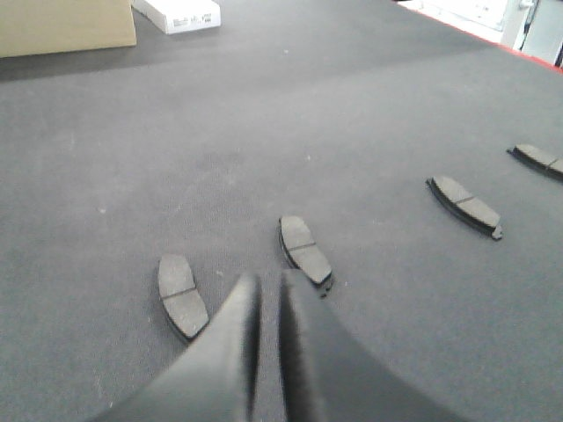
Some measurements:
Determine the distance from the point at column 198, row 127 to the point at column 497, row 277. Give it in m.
0.449 m
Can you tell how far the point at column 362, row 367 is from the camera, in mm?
It's 77 mm away.
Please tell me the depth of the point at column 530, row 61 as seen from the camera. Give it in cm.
It's roughly 91.2 cm from the lens.
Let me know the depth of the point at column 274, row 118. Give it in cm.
About 69.8 cm from the camera.
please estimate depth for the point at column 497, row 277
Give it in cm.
It's roughly 44.2 cm from the lens.
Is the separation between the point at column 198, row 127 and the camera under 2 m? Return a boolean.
true
